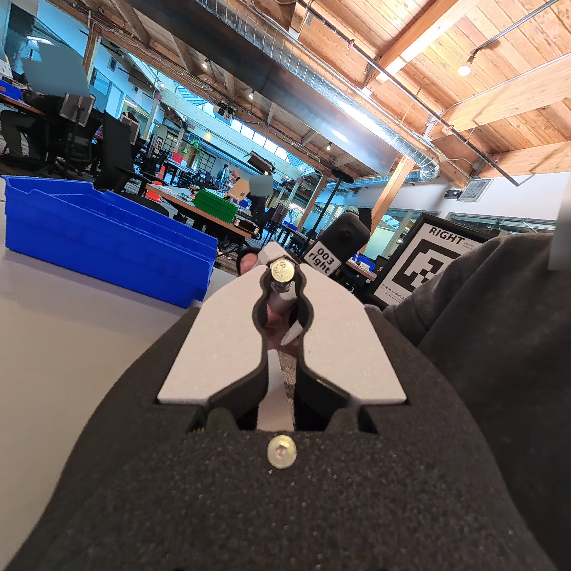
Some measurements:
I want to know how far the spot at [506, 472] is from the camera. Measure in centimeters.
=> 23.0
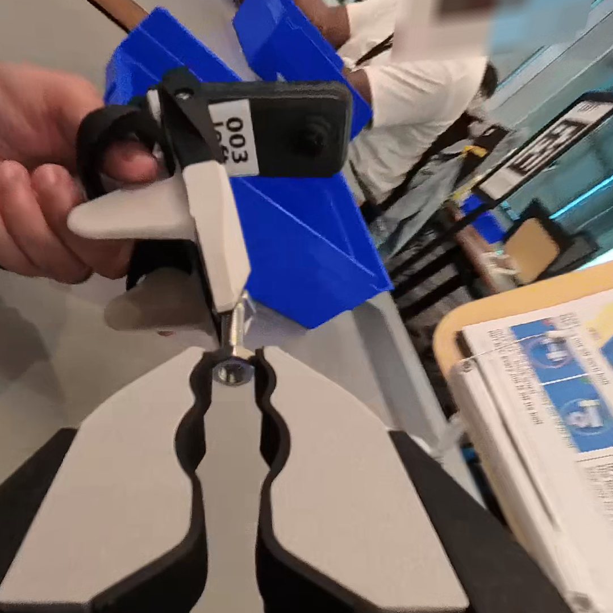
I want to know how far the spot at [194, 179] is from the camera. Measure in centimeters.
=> 16.4
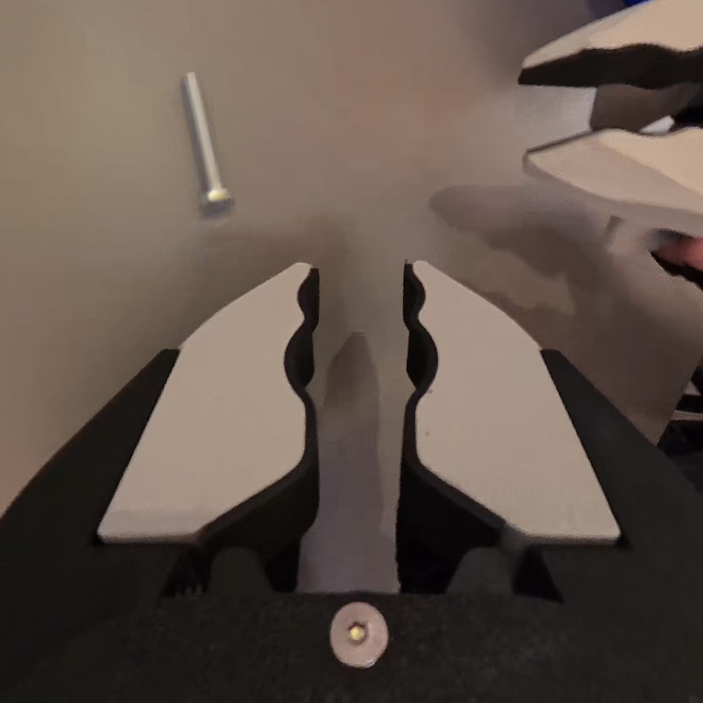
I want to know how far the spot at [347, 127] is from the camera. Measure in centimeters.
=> 17.9
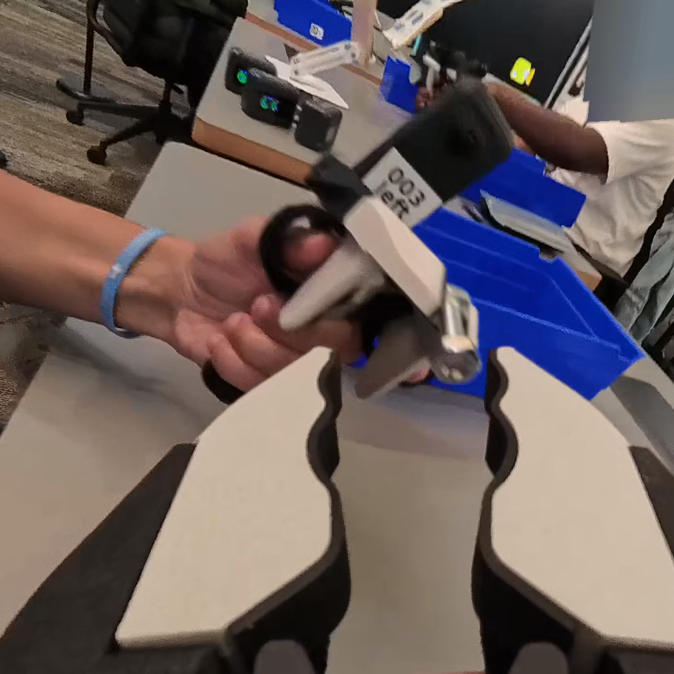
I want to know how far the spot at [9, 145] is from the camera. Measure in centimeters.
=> 215.9
